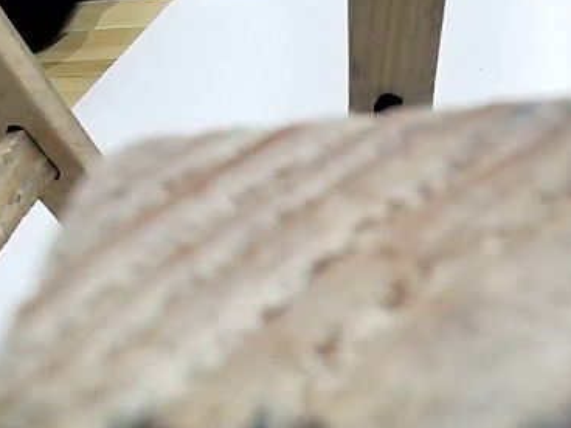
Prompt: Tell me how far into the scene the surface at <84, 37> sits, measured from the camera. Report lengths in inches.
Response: 23.5 in

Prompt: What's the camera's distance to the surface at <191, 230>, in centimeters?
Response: 7.1 cm

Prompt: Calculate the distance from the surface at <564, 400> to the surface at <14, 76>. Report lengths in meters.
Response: 0.154 m

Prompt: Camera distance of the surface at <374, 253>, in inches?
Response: 2.4 in

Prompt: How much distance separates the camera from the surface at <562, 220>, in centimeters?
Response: 6.0 cm

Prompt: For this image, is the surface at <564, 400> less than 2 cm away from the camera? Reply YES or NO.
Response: NO

